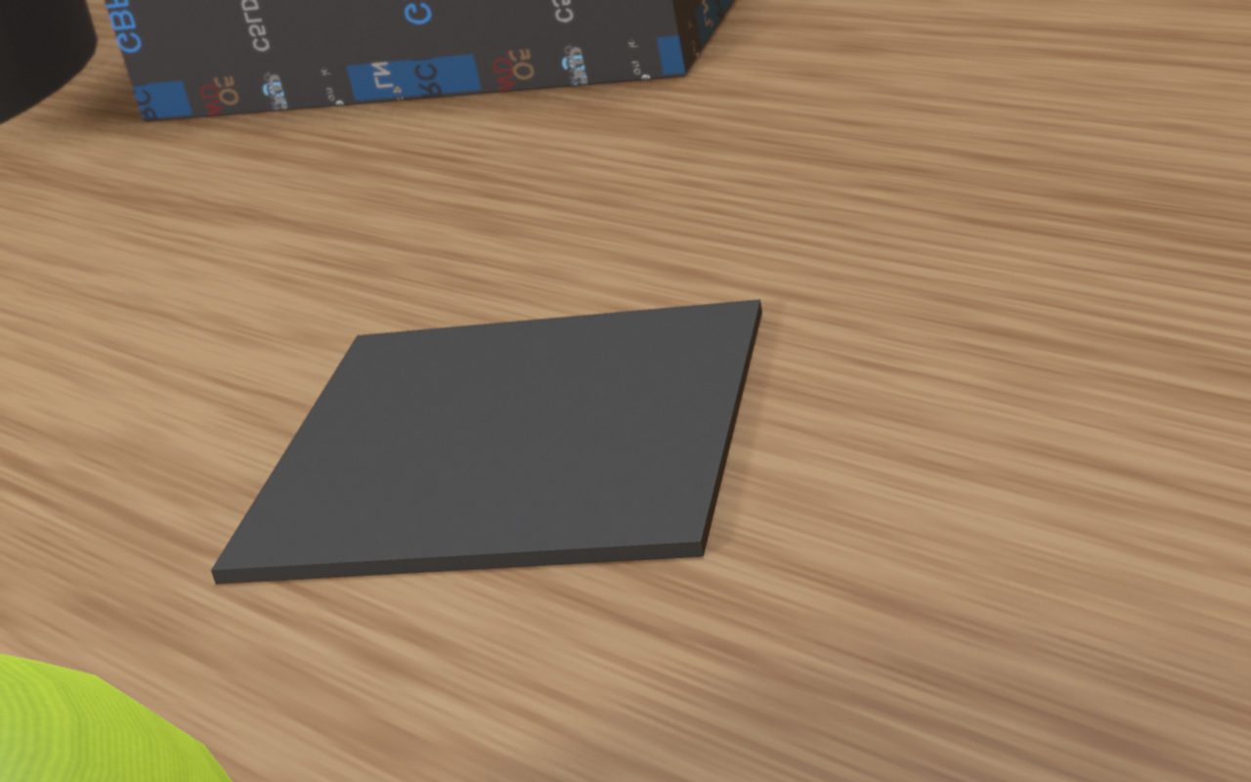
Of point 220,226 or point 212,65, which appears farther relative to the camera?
point 212,65

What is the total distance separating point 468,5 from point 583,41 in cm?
3.3

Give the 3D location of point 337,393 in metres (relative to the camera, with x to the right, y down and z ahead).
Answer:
(-0.057, 0.000, 0.375)

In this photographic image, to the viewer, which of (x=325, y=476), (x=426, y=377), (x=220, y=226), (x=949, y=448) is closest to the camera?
(x=949, y=448)

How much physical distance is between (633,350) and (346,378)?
59 mm

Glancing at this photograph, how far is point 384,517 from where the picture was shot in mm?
329

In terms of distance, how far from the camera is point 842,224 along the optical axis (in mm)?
408

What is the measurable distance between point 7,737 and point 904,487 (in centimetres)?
17.3

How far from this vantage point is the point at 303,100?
544 millimetres

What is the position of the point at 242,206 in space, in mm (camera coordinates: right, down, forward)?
(-97, -47, 486)

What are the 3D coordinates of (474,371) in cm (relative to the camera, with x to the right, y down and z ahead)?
(-2.9, -0.4, 37.2)

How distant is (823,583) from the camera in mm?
293

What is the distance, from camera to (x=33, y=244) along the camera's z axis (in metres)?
0.490

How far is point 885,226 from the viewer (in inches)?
15.87

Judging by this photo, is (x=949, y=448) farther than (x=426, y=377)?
No

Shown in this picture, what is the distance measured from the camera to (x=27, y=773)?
0.170m

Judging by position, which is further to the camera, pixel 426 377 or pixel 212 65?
pixel 212 65

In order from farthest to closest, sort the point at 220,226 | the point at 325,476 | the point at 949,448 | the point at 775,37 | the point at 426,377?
1. the point at 775,37
2. the point at 220,226
3. the point at 426,377
4. the point at 325,476
5. the point at 949,448

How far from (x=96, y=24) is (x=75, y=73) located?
0.197 feet

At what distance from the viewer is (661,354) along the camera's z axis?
1.194 feet

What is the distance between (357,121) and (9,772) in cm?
37.5

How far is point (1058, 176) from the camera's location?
1.342 ft
